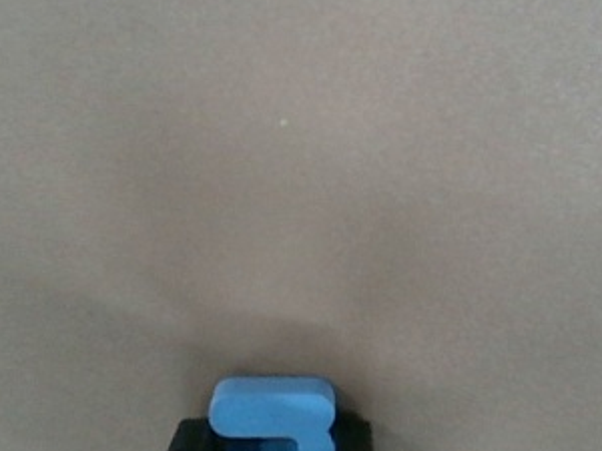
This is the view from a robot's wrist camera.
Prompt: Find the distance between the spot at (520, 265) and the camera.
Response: Approximately 14.2cm.

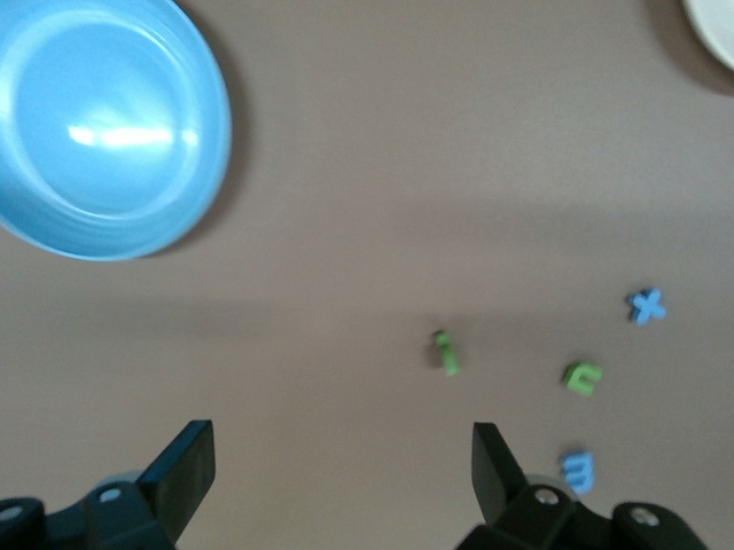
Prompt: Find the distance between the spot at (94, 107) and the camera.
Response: Approximately 31.6cm.

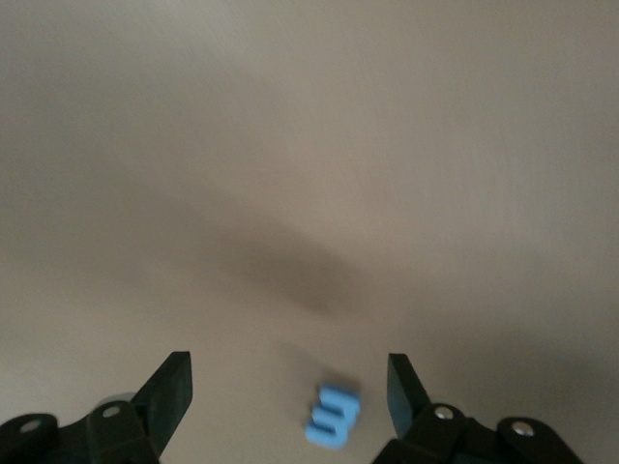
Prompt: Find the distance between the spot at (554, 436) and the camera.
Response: Approximately 9.7cm.

